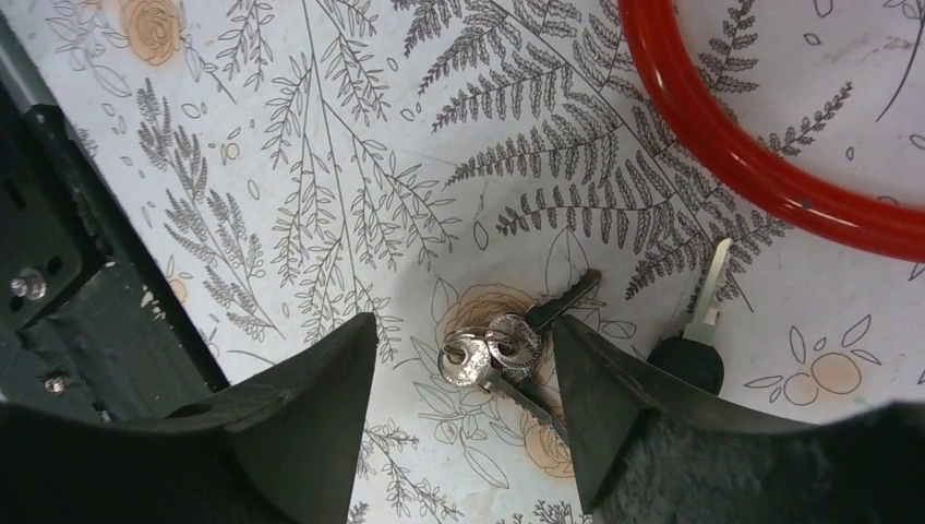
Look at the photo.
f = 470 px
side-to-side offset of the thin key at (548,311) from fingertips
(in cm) Right 2.7 cm
